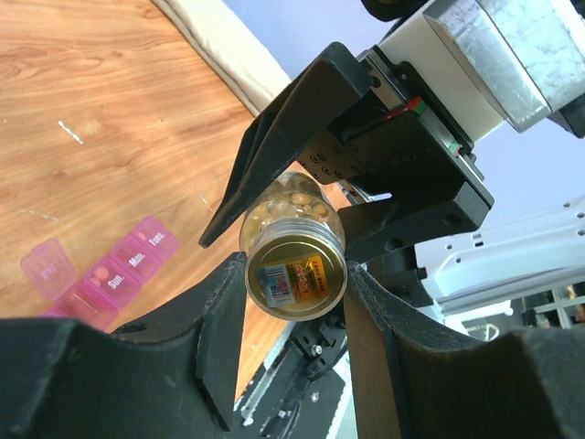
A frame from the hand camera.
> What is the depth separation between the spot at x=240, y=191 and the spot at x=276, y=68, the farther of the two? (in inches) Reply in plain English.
17.5 inches farther.
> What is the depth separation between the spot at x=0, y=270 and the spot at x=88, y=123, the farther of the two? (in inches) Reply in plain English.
3.8 inches farther.
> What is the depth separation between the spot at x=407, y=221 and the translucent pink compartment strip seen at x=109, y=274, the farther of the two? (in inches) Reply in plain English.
4.4 inches farther.
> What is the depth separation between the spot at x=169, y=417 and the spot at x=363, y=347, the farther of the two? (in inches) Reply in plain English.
1.5 inches farther.
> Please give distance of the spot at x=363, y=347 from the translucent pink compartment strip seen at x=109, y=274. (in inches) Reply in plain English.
Close to 9.6 inches.
